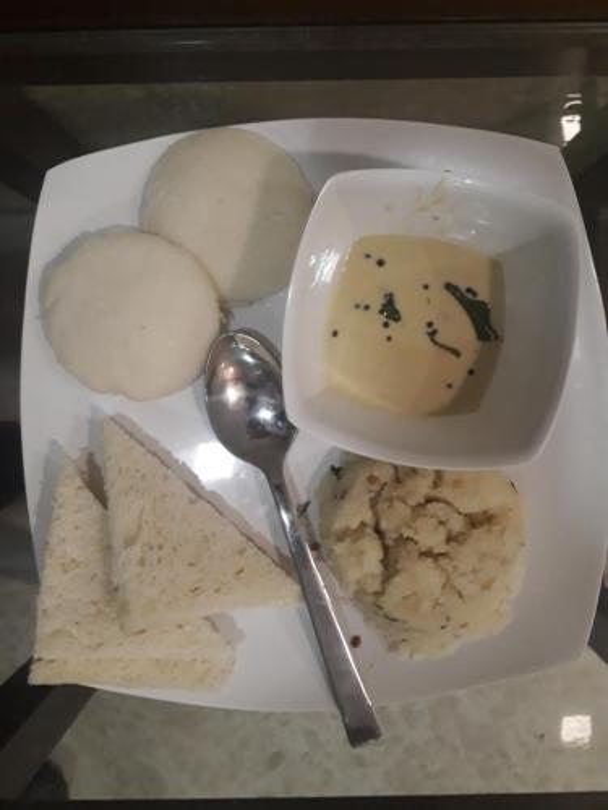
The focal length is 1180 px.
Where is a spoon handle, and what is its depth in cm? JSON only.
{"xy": [328, 629], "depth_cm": 46.5}
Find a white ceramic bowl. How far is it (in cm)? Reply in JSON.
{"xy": [527, 315], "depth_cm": 43.9}
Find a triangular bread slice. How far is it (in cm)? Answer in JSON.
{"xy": [96, 613], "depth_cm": 47.0}
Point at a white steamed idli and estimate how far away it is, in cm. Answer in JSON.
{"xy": [130, 313], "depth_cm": 45.2}
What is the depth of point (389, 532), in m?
0.456
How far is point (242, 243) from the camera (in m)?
0.458
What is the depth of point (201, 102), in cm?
49.6
